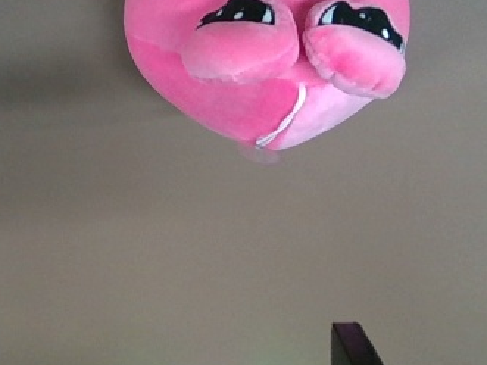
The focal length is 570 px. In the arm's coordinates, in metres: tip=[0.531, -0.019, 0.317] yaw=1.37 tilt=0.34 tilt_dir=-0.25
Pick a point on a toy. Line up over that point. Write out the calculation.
Toy: pixel (265, 11)
Spot straight below the gripper: (184, 78)
Error right in the picture ≈ 0.042 m
Error up in the picture ≈ 0.053 m
Picture right, in the arm's axes = (cos(yaw), sin(yaw)) = (cos(1.37), sin(1.37)) = (0.199, 0.980)
Picture up, in the arm's axes = (-sin(yaw), cos(yaw)) = (-0.980, 0.199)
Move = error right × picture right + error up × picture up = 0.042 × (0.199, 0.980) + 0.053 × (-0.980, 0.199) = (-0.044, 0.052) m
Target = tip + move = (0.531, -0.019) + (-0.044, 0.052) = (0.487, 0.033) m
Length of the move = √((-0.044)² + 0.052²) = 0.068 m
Lined up before moving (within 0.02 m)? 0.068 ≥ 0.02, so no
